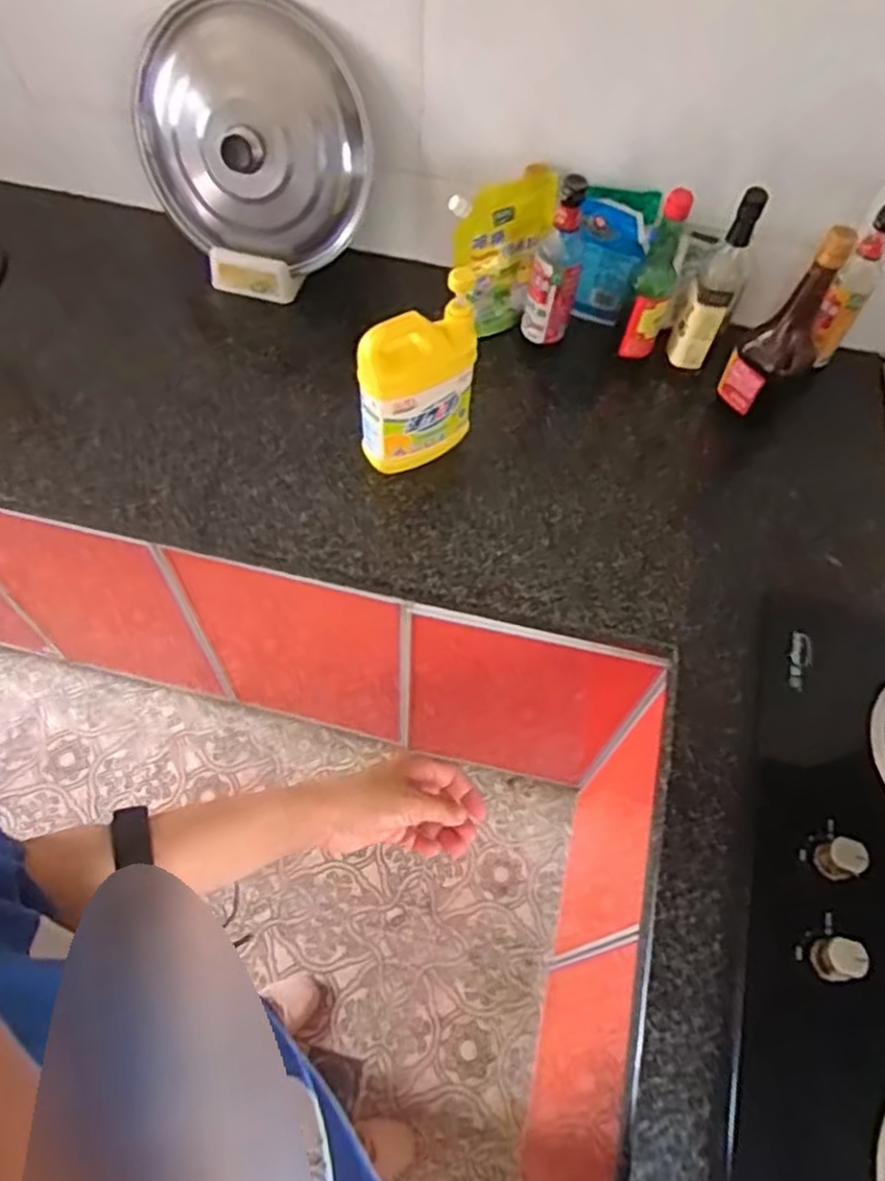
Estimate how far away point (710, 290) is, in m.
0.949
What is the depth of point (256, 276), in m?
1.087
